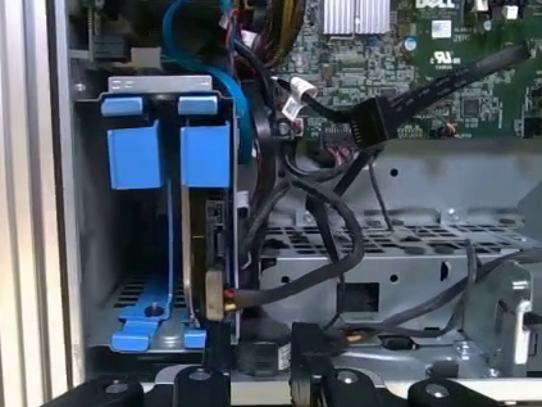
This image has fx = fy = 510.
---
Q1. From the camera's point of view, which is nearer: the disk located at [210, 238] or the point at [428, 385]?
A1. point at [428, 385]

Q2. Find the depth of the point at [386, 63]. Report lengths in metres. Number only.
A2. 0.35

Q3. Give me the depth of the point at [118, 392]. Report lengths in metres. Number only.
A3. 0.11

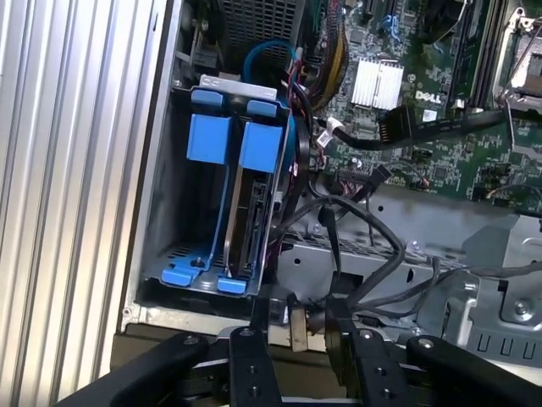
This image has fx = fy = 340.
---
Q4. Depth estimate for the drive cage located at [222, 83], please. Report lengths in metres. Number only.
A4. 0.19

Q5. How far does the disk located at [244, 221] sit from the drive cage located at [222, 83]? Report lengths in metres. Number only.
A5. 0.08

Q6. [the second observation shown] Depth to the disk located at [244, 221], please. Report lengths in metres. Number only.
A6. 0.20

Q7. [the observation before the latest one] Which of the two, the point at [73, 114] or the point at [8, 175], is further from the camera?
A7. point at [8, 175]

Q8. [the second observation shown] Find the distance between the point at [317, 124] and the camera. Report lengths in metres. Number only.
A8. 0.26

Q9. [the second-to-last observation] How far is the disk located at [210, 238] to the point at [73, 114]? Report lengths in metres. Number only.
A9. 0.08

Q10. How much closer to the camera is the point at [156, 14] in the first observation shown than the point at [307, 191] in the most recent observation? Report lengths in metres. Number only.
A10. 0.06

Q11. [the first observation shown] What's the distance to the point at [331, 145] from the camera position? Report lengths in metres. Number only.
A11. 0.35

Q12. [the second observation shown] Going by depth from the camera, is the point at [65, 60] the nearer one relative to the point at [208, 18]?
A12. no

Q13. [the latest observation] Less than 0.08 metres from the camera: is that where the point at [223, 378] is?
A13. no

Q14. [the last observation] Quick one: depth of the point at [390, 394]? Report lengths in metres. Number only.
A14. 0.08

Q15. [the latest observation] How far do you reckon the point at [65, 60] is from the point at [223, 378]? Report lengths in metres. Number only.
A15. 0.36

